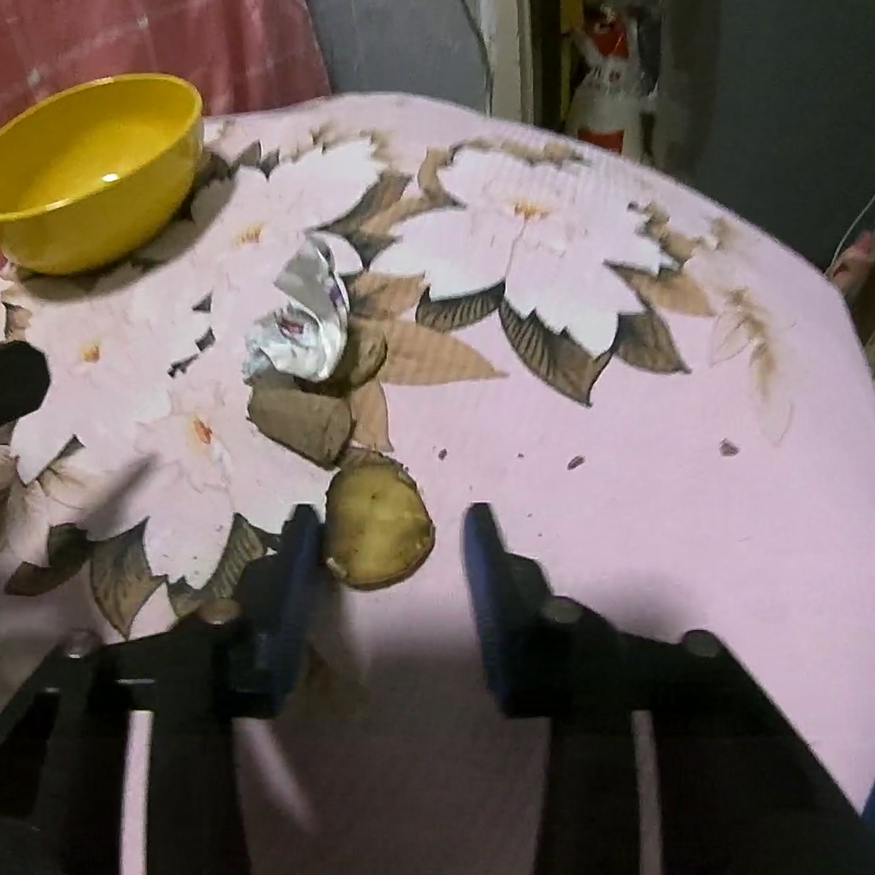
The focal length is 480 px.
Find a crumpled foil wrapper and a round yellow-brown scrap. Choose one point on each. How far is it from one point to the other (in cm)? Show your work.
Crumpled foil wrapper: at (302, 327), depth ≈ 15.2 cm
Round yellow-brown scrap: at (381, 538), depth ≈ 11.8 cm
Difference across the image ≈ 6.4 cm
Depth difference = 15.2 − 11.8 = 3.4 cm
Distance = √(difference across the image² + depth difference²) = √(6.4² + 3.4²) = 7.2 cm
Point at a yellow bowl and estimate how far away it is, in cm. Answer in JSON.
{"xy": [83, 240], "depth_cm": 17.8}
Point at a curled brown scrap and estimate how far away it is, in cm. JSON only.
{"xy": [302, 417], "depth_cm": 13.8}
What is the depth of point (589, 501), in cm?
12.2
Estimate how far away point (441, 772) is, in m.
0.09
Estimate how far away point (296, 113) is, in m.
0.26
